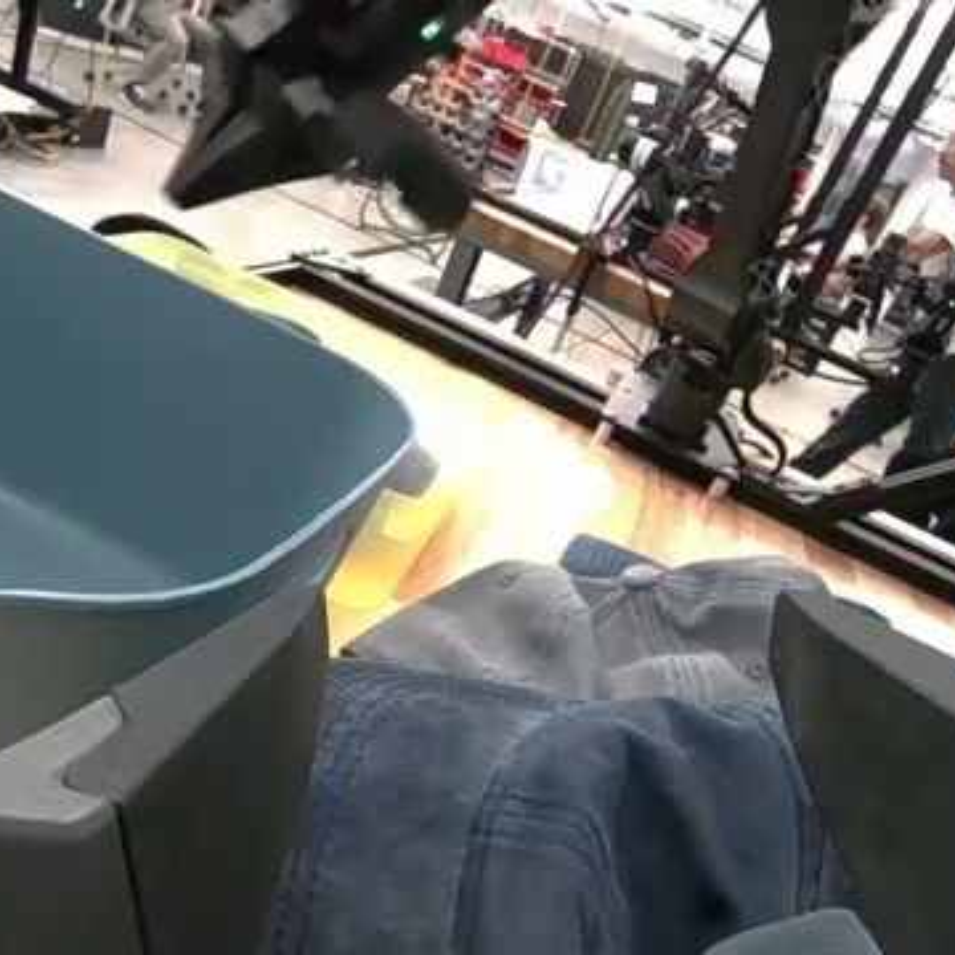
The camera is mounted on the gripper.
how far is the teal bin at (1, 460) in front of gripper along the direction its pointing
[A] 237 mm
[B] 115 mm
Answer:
[A] 237 mm
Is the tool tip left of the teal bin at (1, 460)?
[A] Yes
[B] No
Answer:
[B] No
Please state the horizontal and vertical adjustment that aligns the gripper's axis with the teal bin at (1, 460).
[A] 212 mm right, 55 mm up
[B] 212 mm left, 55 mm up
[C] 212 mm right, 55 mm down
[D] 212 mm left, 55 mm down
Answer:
[D] 212 mm left, 55 mm down
